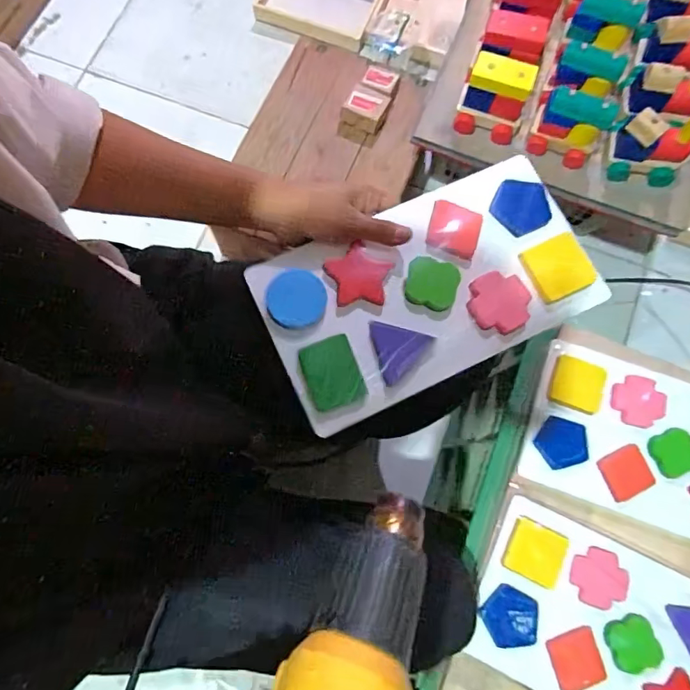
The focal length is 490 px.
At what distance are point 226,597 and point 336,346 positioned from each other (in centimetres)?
22.6

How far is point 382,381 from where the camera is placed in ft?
1.401

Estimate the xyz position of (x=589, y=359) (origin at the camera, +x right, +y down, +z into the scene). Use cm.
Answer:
(27.2, 1.5, 56.8)

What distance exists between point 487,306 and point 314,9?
0.967 metres

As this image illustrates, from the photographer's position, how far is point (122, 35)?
1076 mm

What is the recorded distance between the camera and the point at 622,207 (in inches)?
28.82

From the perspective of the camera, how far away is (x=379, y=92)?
80.6 cm

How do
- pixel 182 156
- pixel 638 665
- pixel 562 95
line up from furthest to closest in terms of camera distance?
pixel 562 95, pixel 638 665, pixel 182 156

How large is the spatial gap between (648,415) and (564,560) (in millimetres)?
183

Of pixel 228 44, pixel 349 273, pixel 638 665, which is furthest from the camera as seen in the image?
pixel 228 44

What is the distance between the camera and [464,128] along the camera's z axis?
739 millimetres

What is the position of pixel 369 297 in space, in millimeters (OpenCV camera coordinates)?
(21, -43, 437)

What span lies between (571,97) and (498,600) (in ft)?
2.014

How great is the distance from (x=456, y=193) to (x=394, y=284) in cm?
10.8

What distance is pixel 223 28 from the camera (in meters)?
1.080

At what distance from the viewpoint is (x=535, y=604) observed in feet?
1.670

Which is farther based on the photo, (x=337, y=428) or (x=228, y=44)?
(x=228, y=44)

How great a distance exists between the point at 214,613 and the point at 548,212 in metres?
0.457

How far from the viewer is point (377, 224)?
435 millimetres

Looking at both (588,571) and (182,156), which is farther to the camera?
(588,571)

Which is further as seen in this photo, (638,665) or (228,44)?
(228,44)

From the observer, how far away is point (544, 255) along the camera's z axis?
455 millimetres

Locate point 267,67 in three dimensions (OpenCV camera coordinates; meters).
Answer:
(-0.171, -0.604, 1.046)
